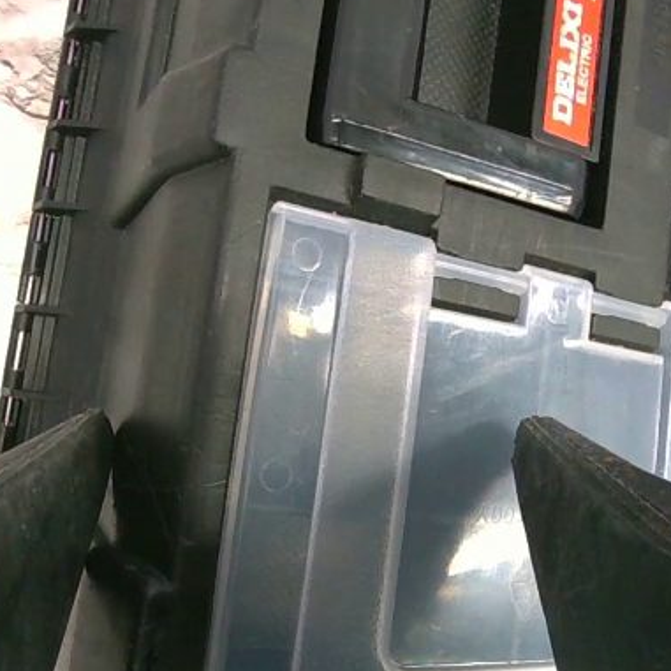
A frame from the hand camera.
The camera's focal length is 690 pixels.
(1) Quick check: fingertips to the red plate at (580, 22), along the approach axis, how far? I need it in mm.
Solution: 85
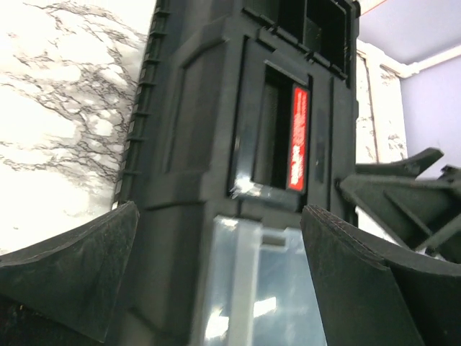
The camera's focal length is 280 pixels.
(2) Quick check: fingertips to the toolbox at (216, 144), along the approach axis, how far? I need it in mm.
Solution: 52
